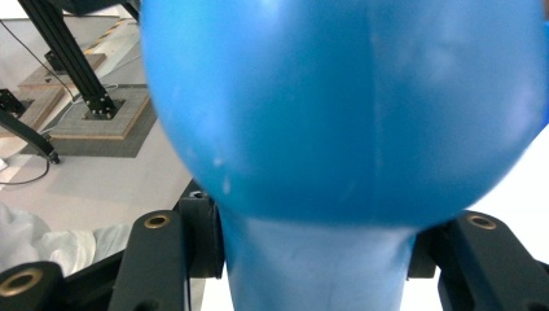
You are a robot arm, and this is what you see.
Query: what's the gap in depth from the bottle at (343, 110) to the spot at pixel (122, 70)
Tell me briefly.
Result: By about 184.8 cm.
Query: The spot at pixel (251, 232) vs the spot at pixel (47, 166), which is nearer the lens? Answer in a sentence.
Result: I'd say the spot at pixel (251, 232).
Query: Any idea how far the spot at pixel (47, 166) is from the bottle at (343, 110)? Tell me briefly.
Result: Close to 167.4 cm.
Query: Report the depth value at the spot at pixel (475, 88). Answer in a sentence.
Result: The camera is 4.3 cm from the spot at pixel (475, 88).
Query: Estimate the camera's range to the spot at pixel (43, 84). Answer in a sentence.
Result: I'd say 174.5 cm.
